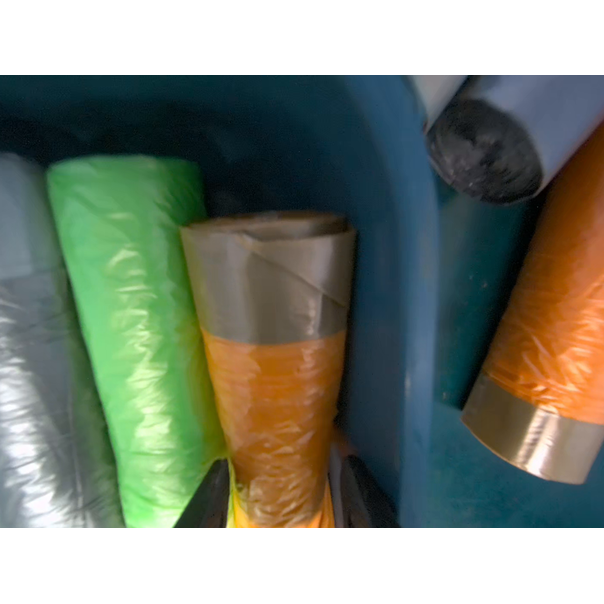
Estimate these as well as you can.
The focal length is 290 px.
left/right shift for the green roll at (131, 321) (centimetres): 4.6 to the left
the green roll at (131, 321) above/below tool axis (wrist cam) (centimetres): 5.0 up
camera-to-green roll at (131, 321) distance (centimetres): 8.3
